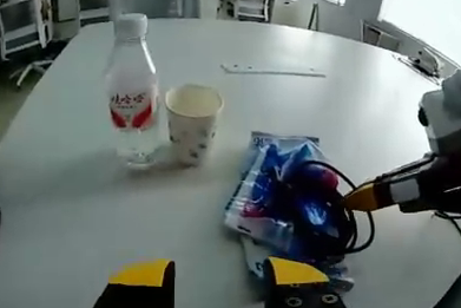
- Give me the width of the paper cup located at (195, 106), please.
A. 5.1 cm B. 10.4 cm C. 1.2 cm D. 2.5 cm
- A
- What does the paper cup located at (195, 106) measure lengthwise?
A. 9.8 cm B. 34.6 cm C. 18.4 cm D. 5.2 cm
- A
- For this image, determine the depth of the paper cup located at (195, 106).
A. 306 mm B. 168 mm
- A
